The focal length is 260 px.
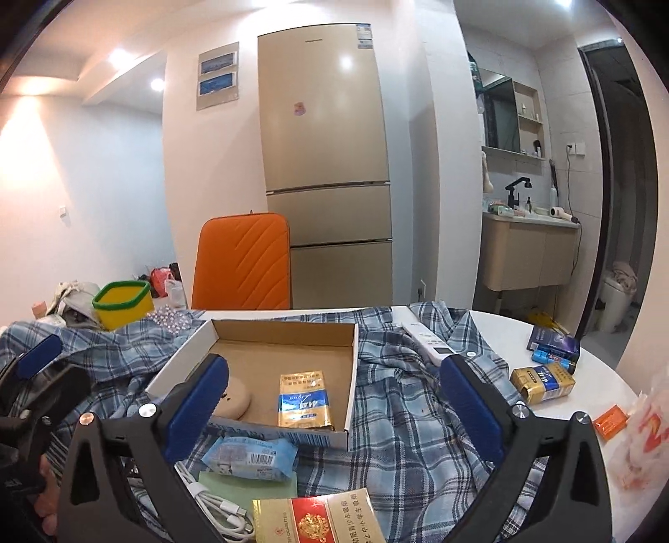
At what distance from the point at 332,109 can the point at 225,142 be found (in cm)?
86.6

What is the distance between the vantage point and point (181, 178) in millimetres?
1445

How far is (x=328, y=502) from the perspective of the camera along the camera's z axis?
5.41 inches

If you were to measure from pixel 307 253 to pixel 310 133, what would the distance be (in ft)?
1.69

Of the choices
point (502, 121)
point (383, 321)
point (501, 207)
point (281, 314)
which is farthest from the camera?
point (502, 121)

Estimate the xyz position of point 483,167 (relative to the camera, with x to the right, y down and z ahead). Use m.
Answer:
(0.739, -0.569, 1.025)

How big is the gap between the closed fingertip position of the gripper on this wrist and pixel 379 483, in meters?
0.14

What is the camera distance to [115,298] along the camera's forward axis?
1.387 ft

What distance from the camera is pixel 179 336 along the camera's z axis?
1.327ft

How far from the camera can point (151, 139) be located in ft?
7.58

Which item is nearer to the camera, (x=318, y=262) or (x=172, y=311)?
(x=172, y=311)

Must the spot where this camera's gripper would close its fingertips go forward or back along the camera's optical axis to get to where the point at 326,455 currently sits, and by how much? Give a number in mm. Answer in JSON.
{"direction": "forward", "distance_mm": 66}

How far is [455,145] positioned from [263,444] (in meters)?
1.27

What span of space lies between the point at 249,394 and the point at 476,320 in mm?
382

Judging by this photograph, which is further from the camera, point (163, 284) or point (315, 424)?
point (163, 284)

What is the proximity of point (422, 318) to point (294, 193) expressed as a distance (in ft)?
2.61

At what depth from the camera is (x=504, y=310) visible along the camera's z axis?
1698 millimetres

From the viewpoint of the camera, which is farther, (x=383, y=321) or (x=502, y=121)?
(x=502, y=121)

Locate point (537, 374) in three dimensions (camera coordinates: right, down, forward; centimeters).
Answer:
(25.1, 11.5, 22.8)

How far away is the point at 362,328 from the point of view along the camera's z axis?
0.42 m

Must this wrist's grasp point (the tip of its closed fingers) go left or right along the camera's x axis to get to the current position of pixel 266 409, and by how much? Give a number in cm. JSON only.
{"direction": "left", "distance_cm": 8.0}

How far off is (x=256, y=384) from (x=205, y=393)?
244mm

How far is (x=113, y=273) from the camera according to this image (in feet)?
6.83

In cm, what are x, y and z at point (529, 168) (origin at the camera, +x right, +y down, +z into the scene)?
(141.6, -82.1, 132.7)

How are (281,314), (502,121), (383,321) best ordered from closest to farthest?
1. (383,321)
2. (281,314)
3. (502,121)

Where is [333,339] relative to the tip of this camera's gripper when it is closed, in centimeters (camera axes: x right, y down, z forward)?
(-0.3, 4.8, 24.0)

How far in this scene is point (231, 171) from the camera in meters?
1.44
